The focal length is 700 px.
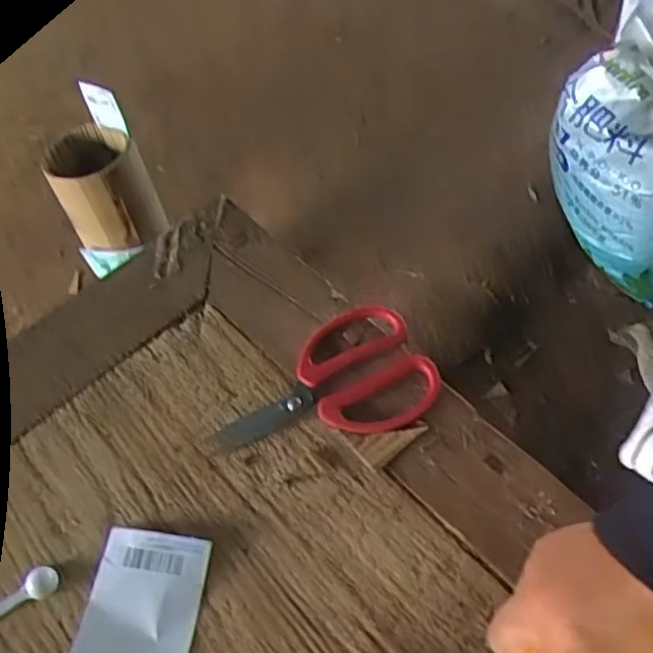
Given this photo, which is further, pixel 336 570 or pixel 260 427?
pixel 260 427

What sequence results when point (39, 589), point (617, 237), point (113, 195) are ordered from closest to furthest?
1. point (39, 589)
2. point (113, 195)
3. point (617, 237)

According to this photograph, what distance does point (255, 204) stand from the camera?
165.3cm

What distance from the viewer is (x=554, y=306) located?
139.7 cm

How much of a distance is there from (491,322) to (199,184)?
720 millimetres

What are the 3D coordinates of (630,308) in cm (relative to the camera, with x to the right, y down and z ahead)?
(61.7, -3.6, 141.6)

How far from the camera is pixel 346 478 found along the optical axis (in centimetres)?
52.2

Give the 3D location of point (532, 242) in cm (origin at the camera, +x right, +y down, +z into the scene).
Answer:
(42.3, -17.2, 142.9)

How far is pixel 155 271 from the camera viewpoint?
23.82 inches

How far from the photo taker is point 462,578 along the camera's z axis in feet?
1.60

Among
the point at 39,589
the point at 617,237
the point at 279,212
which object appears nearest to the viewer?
the point at 39,589

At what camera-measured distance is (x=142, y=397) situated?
1.809 ft

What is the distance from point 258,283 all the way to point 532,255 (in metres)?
0.94

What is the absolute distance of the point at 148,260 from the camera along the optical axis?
0.61m

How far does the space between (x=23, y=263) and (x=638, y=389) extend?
1.17 meters

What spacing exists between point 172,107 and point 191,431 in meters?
1.05

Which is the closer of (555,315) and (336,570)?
(336,570)

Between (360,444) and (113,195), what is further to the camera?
(113,195)

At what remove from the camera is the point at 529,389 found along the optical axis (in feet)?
4.36

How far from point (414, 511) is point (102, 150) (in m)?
0.73

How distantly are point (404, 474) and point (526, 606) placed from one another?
0.17 m

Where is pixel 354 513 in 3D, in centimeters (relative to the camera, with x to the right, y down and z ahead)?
(2.0, 13.7, 51.0)

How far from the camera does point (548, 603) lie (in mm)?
350
